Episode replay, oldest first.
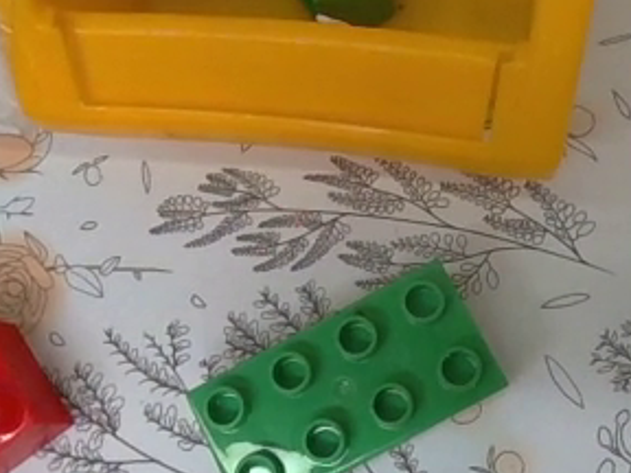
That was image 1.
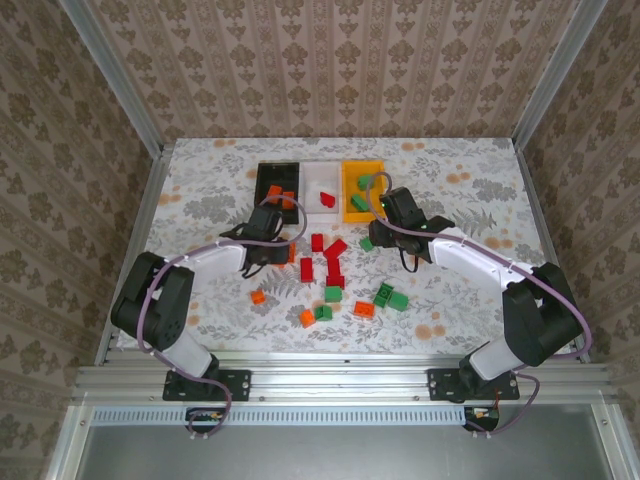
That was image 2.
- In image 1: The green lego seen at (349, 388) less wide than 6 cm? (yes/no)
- Yes
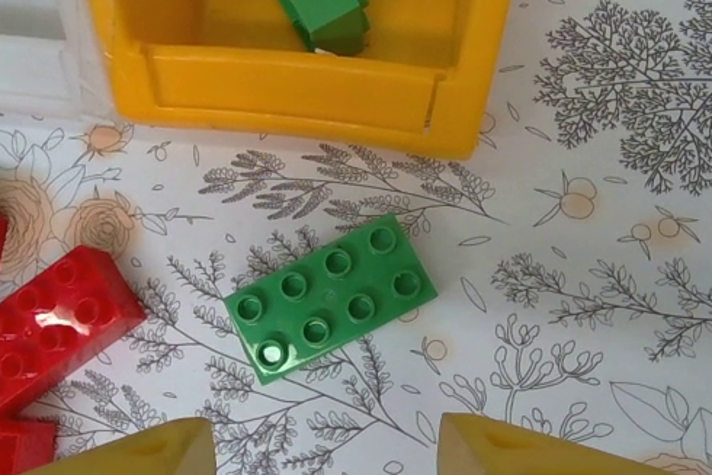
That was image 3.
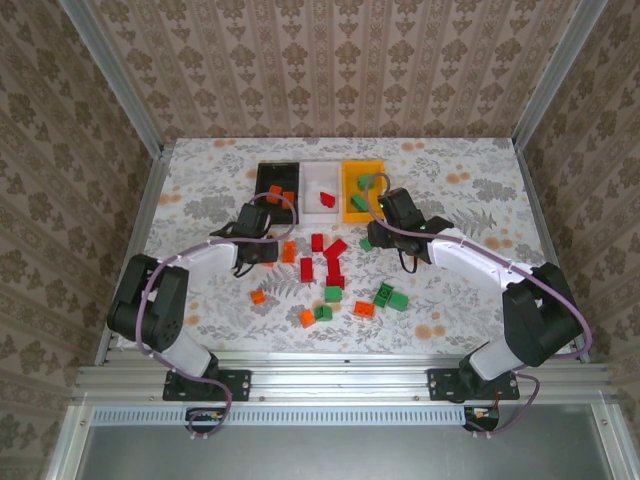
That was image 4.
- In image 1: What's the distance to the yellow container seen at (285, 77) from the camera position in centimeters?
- About 17.6 cm
